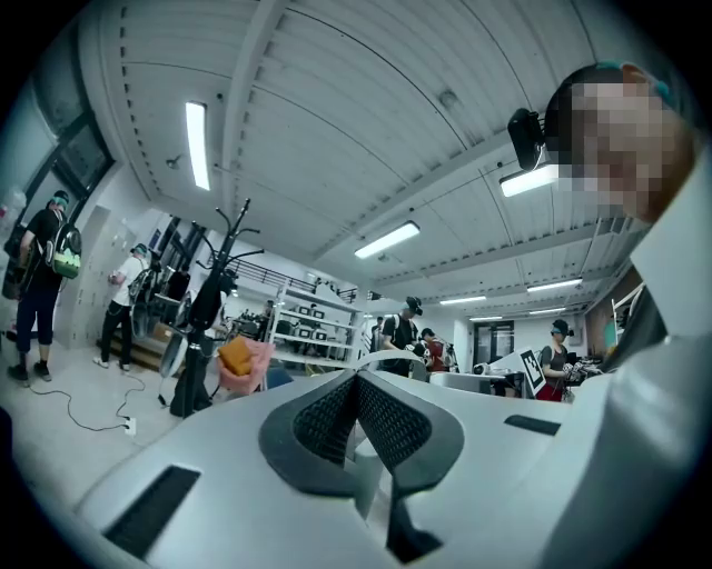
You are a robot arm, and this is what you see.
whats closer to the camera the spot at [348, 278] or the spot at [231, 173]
The spot at [231, 173]
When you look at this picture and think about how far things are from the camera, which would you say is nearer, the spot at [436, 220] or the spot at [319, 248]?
The spot at [436, 220]
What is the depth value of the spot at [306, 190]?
2.03 m
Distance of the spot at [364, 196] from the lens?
2.01 m
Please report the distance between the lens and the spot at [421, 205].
1.96 m
